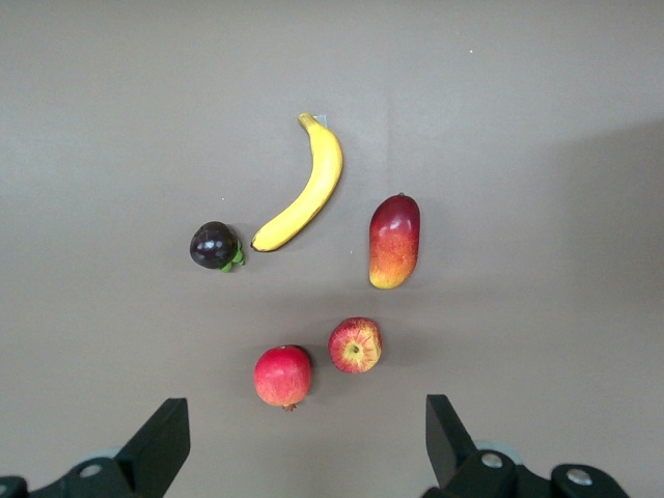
Query: Depth estimate for the surface at column 26, row 260, please. Measure in cm. No need to be exact.
Result: 59
Query: How distant is the surface at column 642, row 355 from the surface at column 602, row 117 (cm)? No need to be exact.
Result: 32
Query: Please compute the straight-line distance between the surface at column 378, row 158 and the surface at column 26, row 260. Measure in cm. No need to be exact.
Result: 53
Query: Estimate the camera's range to the surface at column 224, row 44. Measure in cm. No need to be exact.
Result: 53
Query: Using depth, how far is the surface at column 224, row 44 from the surface at column 519, row 361 (cm)? No need to be exact.
Result: 58
Query: what depth is the surface at column 519, row 361 at
Measure in cm. No need to be exact.
Result: 55
